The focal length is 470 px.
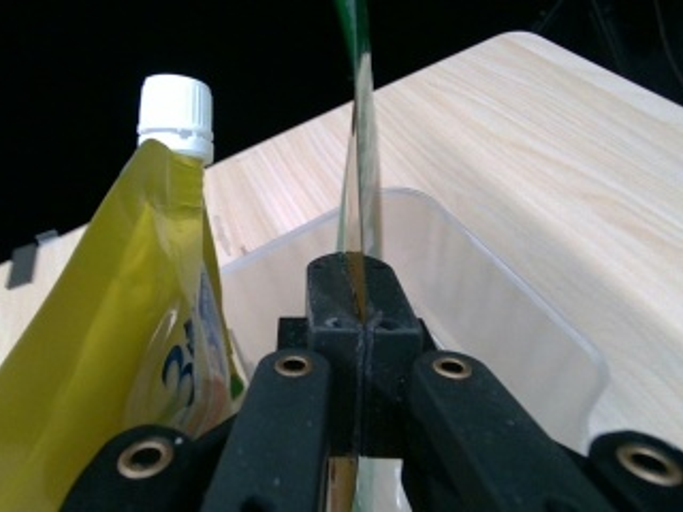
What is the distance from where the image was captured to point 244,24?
744 millimetres

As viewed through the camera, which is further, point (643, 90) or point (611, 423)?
point (643, 90)

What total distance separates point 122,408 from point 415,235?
0.634ft

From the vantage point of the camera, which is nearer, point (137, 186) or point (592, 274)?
point (137, 186)

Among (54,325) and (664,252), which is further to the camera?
(664,252)

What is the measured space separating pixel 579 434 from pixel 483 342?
0.198 ft

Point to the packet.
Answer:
(357,161)

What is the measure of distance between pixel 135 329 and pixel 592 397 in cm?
16.8

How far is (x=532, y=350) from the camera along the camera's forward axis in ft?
0.67

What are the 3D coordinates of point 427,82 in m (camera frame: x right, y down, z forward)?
(0.080, -0.163, 0.443)

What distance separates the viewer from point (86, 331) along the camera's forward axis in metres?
0.07

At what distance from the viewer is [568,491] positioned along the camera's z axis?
0.164 feet

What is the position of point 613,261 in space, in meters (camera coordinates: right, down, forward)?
(0.164, 0.003, 0.297)

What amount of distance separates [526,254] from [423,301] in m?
0.08

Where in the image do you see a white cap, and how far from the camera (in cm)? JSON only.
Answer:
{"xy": [176, 109], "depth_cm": 11.8}

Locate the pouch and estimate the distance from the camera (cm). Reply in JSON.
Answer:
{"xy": [103, 361], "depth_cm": 6.3}

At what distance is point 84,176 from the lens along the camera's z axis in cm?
80.0

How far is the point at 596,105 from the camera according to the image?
1.264 ft

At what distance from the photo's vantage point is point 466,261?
0.22 m

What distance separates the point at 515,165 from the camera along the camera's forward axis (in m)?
0.36
